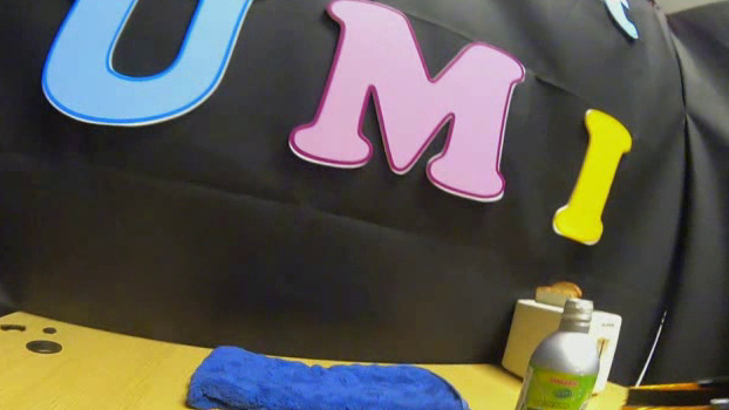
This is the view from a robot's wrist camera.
Of the two, point x=36, y=359 and point x=505, y=396, which is closest to the camera?

point x=36, y=359

How far does point x=130, y=56 lie from the point of view of this shot?

about 0.432 metres

Who is nearer to the camera, point x=641, y=309 or point x=321, y=301?

point x=321, y=301

I want to know how far point x=87, y=75 is from the camera.

about 0.404 metres

How far is point x=36, y=359 to point x=505, y=396?

about 0.678 metres

Find the depth of point x=88, y=191.

about 0.432 metres

how far is point x=641, y=309 from point x=87, y=75 in real life

about 1.203 metres

